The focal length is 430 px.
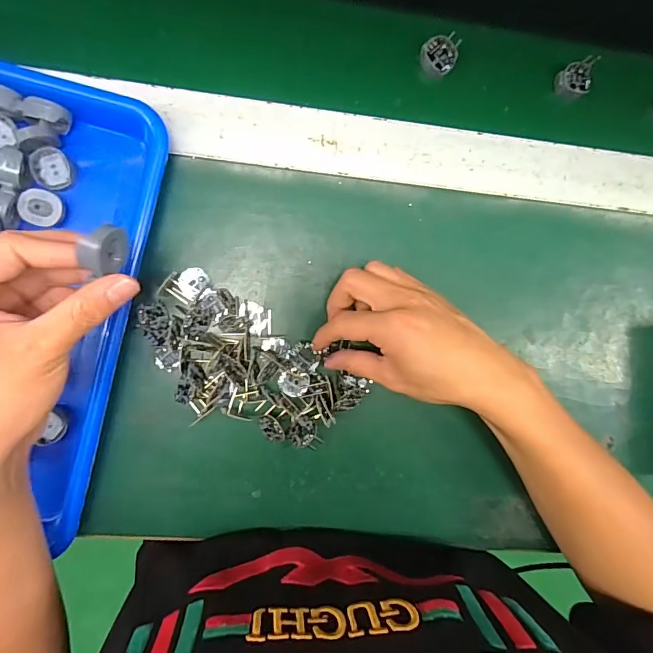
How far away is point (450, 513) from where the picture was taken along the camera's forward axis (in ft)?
1.18

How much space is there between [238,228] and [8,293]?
0.521ft

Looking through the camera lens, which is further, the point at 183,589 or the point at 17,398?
the point at 183,589

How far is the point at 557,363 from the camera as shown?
370 millimetres

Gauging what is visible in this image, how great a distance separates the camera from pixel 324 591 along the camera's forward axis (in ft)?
0.90

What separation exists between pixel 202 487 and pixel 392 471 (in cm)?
15.2

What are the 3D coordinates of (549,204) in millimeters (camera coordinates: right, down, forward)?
(186, -102, 357)

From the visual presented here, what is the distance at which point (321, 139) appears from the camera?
33.5 cm

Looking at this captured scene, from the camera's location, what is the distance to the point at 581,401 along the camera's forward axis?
0.37 meters

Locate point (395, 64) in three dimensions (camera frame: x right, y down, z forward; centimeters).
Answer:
(6.6, -25.2, 40.3)

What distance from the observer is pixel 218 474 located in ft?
1.13

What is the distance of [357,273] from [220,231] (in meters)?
0.12

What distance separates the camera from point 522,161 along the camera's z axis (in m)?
0.35

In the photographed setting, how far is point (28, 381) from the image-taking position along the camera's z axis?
0.696 feet

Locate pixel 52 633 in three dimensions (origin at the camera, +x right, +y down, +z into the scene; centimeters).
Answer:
(-17.3, 19.3, 27.7)

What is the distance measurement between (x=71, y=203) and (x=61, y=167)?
0.085 ft

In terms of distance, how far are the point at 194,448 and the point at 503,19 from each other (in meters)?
0.93

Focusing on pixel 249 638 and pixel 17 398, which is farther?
pixel 249 638

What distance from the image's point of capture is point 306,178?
33.6 centimetres

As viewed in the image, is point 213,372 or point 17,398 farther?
point 213,372

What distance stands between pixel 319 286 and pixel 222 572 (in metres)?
0.21

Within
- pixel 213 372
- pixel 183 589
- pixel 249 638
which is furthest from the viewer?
pixel 213 372

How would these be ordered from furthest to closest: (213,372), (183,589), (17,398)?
(213,372) > (183,589) > (17,398)
